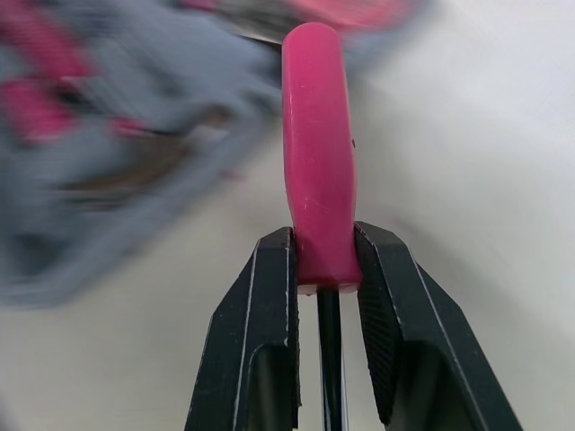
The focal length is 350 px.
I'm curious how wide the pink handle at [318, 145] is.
0.7 inches

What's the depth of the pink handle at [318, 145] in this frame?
3.7 inches

